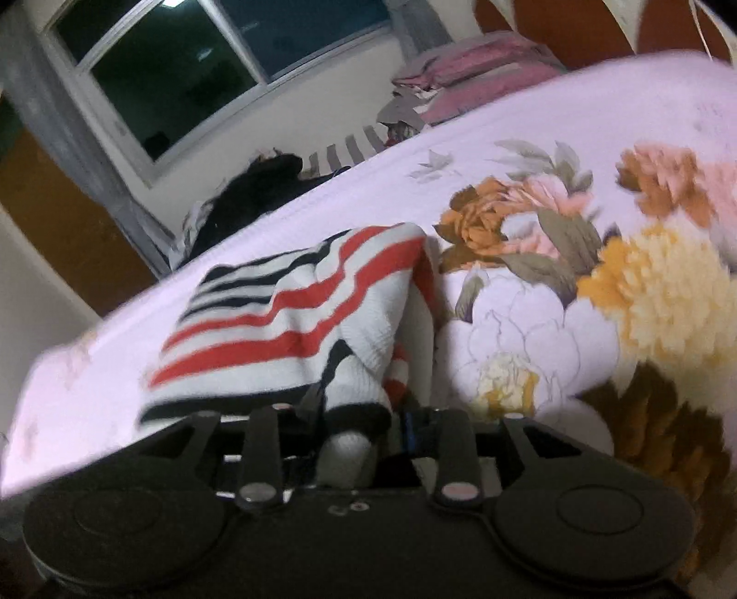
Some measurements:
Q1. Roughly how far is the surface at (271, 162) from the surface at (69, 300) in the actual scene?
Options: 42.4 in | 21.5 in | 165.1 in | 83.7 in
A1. 83.7 in

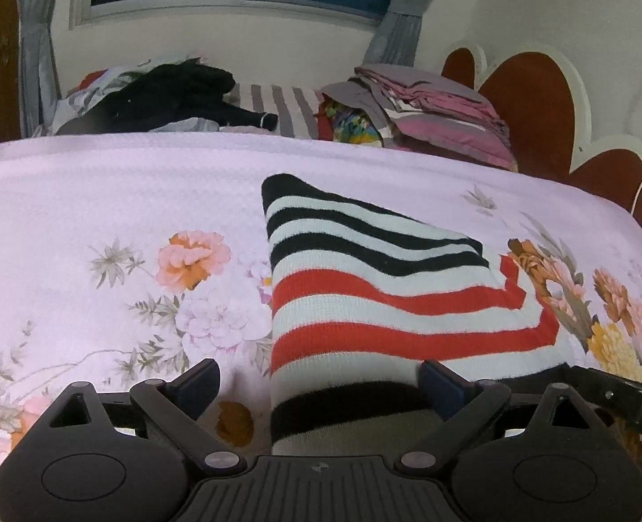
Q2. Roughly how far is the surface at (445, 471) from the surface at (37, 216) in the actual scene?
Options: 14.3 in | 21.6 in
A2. 14.3 in

